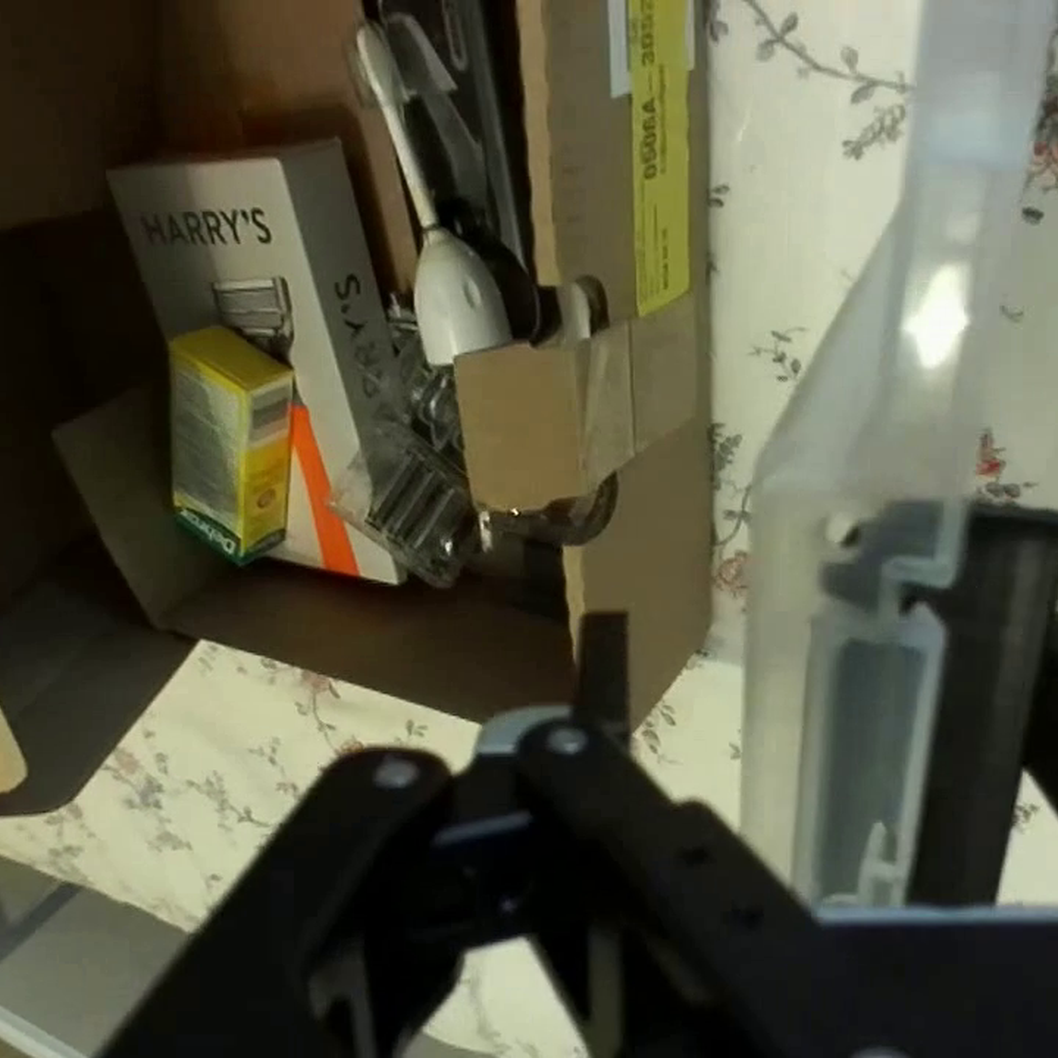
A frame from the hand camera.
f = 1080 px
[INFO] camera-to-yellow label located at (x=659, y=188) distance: 0.360 m
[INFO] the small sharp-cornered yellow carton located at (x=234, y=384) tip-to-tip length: 0.107 m
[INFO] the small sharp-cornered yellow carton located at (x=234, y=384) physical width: 0.052 m
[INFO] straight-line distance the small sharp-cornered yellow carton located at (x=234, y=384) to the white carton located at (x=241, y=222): 0.066 m
